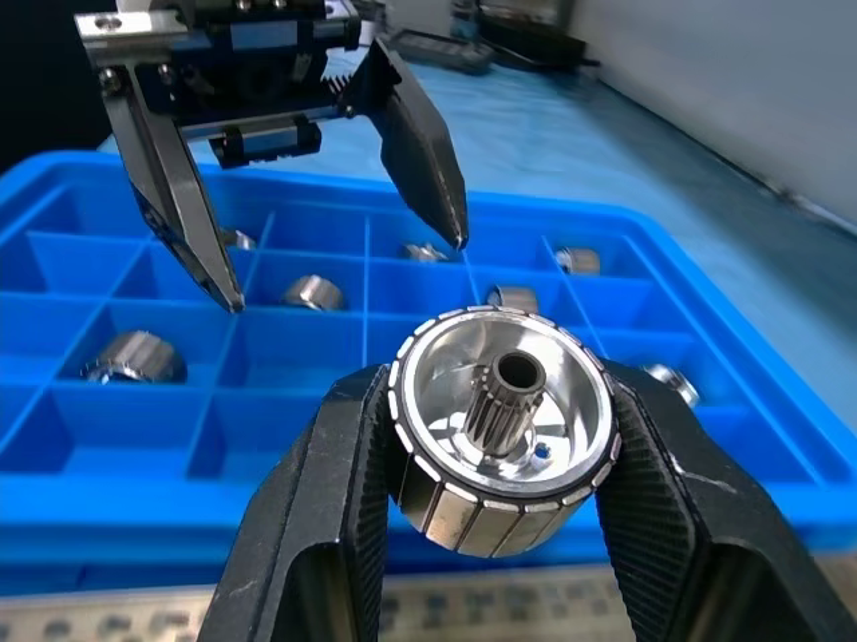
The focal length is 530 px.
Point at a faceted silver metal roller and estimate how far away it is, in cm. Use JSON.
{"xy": [506, 438], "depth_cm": 8.0}
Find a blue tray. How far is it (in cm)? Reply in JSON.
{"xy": [126, 467], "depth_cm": 18.2}
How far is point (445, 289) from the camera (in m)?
0.269
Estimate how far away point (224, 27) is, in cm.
14.1
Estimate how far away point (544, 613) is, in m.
0.149
